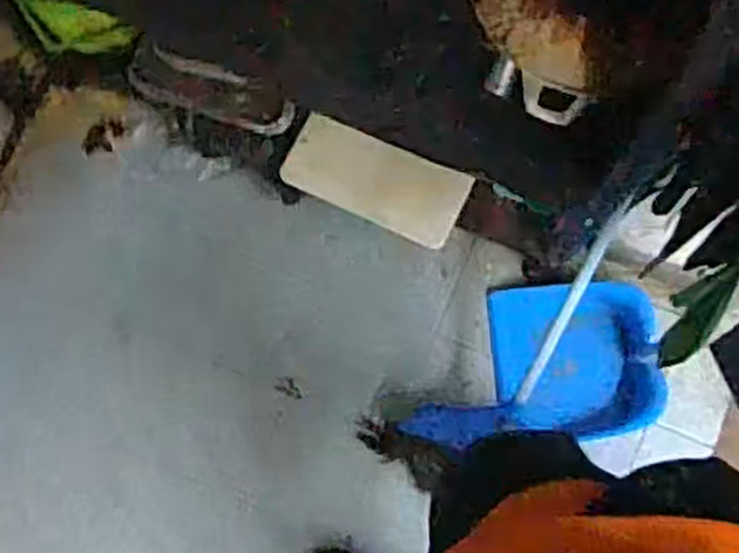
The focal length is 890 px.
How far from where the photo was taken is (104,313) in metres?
1.63

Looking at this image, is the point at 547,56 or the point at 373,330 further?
the point at 373,330

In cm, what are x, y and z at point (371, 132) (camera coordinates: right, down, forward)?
(0.4, -24.1, 149.9)

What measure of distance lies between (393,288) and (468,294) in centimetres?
13.2

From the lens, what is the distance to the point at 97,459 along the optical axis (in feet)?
5.23

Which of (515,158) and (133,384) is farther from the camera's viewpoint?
(133,384)

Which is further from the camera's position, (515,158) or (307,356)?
(307,356)

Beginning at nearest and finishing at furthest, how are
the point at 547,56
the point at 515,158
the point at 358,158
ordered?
the point at 547,56
the point at 515,158
the point at 358,158

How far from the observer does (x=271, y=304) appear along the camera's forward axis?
1581mm

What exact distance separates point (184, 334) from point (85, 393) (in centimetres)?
21.8

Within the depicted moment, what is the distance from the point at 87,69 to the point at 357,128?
0.52 m

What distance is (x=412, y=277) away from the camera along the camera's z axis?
157.0 centimetres

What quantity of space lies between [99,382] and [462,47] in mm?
877

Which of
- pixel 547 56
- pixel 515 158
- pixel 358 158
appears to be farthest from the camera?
pixel 358 158

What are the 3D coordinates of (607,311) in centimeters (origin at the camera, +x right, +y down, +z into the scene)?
(40.7, 5.9, 152.3)

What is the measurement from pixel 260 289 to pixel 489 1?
2.281ft

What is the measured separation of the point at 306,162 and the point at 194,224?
0.24 meters

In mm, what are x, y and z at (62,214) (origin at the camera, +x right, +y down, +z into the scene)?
(-559, -112, 1635)

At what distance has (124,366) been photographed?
5.326ft

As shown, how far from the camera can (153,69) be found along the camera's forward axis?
5.037ft

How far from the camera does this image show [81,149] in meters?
1.62

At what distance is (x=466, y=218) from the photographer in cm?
151.8

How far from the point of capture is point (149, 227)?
161.5cm
